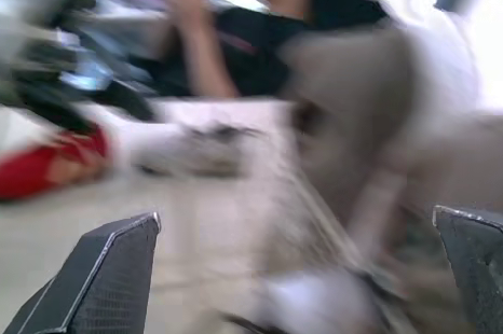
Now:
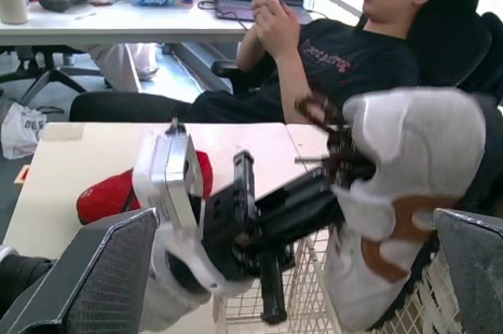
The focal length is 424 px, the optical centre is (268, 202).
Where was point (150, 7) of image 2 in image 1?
out of view
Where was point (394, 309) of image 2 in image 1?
moved
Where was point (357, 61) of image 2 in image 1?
[261, 43]
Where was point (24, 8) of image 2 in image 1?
out of view
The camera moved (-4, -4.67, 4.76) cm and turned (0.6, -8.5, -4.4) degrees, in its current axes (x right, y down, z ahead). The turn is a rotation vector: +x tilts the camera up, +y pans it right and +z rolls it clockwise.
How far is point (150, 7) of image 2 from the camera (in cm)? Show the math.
In image 1: out of view, so can't triangulate
Depth ≈ 132.4 cm
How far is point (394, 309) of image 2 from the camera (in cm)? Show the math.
In image 1: it moved, so can't triangulate
Depth ≈ 23.1 cm
